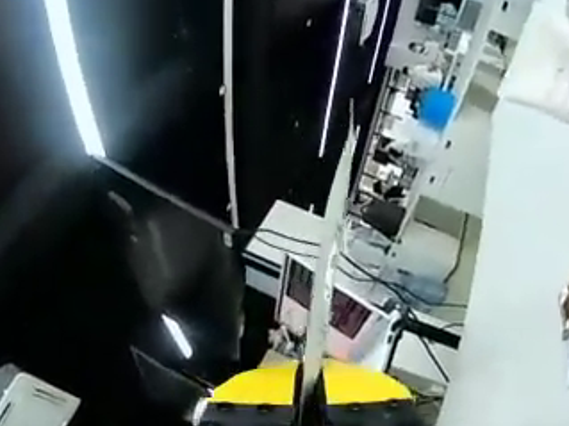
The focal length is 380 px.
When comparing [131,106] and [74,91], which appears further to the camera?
[131,106]

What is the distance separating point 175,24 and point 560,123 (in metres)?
2.722

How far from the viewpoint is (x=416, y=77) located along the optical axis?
5.034 meters

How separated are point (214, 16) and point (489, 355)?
3030mm

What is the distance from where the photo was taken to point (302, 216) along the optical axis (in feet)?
16.674

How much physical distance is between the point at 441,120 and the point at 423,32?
111.30 inches

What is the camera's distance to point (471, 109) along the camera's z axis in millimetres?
2500

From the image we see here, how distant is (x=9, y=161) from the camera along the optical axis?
1.651 meters

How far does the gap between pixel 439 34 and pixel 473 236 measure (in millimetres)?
3026

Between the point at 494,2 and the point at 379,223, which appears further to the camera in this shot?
the point at 379,223

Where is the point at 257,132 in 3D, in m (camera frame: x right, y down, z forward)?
(-0.299, -0.877, 4.048)

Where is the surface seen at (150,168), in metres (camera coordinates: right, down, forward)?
(-1.104, -0.357, 2.942)

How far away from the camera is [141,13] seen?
2.220 metres

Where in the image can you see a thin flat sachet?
[327,252]

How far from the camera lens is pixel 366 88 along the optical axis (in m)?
5.712

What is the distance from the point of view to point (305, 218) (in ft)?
16.540

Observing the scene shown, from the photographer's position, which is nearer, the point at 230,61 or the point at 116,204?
the point at 116,204

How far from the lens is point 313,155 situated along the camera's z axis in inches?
217.13
